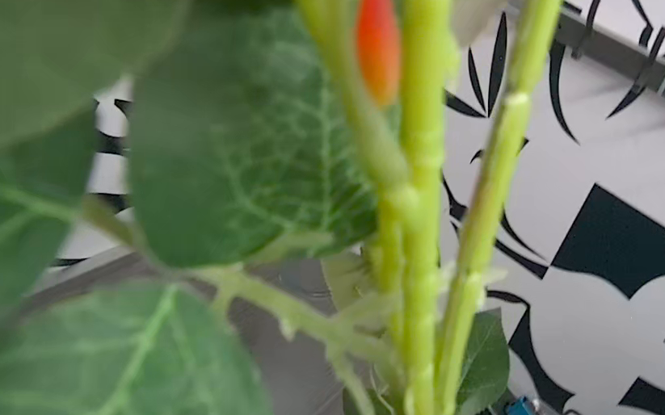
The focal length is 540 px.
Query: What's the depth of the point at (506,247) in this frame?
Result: roughly 76.9 centimeters
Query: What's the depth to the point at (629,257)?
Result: roughly 65.1 centimeters
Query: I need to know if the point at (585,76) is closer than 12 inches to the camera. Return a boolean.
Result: false
